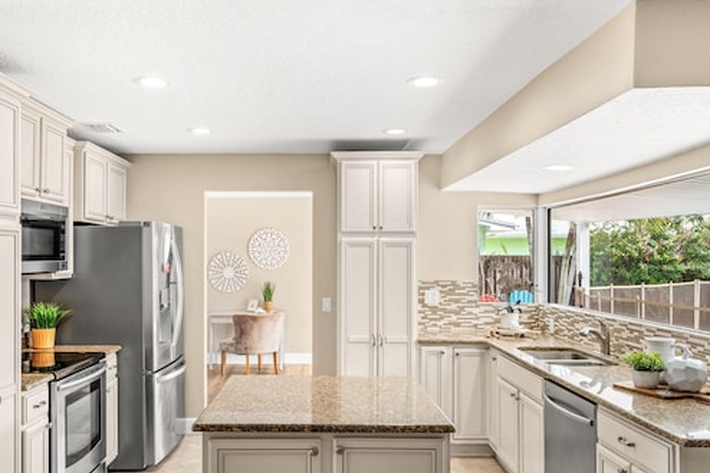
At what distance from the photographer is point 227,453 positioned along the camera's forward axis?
2.16 metres

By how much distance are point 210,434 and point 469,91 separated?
7.20 feet

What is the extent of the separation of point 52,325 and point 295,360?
475cm

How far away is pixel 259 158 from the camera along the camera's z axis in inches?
195

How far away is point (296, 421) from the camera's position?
2.21m

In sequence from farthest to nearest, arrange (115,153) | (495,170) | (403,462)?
(115,153)
(495,170)
(403,462)

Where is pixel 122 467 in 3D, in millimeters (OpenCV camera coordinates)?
(-1656, 1650, 3944)

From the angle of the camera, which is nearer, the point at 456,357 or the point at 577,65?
the point at 577,65

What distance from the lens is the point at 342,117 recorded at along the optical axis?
372 centimetres

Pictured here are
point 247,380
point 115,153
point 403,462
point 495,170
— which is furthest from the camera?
point 115,153

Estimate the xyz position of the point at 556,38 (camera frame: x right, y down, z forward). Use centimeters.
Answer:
(81, -80, 243)

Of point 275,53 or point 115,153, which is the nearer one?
point 275,53

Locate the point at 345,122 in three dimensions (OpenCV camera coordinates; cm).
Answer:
(-7, -75, 387)

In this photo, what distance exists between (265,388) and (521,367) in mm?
1766

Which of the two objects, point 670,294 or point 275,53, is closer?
point 275,53

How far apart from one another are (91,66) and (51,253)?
50.2 inches

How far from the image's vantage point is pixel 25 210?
9.77 feet

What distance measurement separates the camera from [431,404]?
99.9 inches

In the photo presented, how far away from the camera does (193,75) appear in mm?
2845

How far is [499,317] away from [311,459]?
3131 mm

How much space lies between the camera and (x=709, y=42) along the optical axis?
209 centimetres

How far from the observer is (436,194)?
505 centimetres

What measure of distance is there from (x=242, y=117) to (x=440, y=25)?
172 cm
